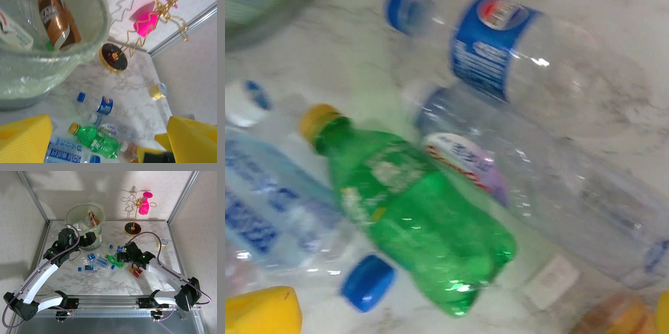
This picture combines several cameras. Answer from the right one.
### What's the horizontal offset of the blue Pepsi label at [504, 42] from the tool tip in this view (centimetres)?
1.4 cm to the right

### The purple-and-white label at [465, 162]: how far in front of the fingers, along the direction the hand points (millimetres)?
118 mm

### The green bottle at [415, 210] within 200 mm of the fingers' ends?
Yes

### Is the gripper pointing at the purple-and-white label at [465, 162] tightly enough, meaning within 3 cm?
Yes

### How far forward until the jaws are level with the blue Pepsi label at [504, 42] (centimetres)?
14.6 cm

